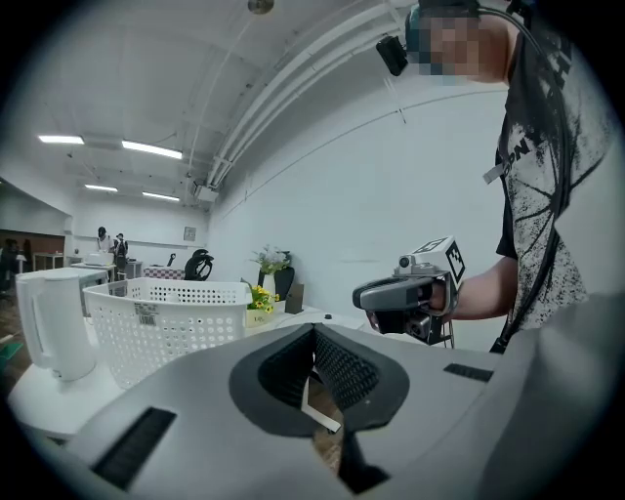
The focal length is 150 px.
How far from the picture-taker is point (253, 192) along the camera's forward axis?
7.317 feet

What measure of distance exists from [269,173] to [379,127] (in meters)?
1.55

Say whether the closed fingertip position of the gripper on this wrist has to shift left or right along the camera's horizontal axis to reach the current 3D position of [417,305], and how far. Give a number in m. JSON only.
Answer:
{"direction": "right", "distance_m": 0.126}

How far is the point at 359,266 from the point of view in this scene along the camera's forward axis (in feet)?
3.20

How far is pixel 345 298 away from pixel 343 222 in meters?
0.56

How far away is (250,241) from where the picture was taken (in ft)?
7.18

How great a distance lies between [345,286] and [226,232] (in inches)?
128.67

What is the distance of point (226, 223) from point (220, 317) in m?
3.76

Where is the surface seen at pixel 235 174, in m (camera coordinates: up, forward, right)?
(1.887, 3.114, -1.861)

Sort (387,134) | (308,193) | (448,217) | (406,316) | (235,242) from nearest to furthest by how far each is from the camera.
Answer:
1. (406,316)
2. (448,217)
3. (387,134)
4. (308,193)
5. (235,242)

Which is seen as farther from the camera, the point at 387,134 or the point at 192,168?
the point at 192,168

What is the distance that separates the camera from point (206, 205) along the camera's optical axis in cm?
508.2

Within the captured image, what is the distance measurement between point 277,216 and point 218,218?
345.8cm

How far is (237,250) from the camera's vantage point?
2.58m

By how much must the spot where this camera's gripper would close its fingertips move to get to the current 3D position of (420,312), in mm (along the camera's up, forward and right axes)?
(-41, 79, 159)

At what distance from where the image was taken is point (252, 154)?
2485 mm

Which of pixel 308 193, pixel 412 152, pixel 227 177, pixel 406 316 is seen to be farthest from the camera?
pixel 227 177

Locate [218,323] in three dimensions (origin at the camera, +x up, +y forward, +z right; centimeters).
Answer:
(-12.0, 20.6, -15.6)

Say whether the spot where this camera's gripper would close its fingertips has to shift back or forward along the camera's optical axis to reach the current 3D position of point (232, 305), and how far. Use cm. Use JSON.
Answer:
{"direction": "forward", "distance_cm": 10.8}

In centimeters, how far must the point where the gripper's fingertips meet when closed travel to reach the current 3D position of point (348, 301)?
99.1

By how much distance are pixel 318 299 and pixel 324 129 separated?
5.385 feet

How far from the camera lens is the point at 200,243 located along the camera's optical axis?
5336 millimetres

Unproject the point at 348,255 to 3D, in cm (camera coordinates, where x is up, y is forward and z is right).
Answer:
(-2.6, 104.3, 25.7)

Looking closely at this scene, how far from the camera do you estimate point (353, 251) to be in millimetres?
1014

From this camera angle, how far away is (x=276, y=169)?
1.78 m

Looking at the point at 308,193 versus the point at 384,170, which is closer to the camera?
the point at 384,170

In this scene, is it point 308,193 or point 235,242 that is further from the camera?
point 235,242
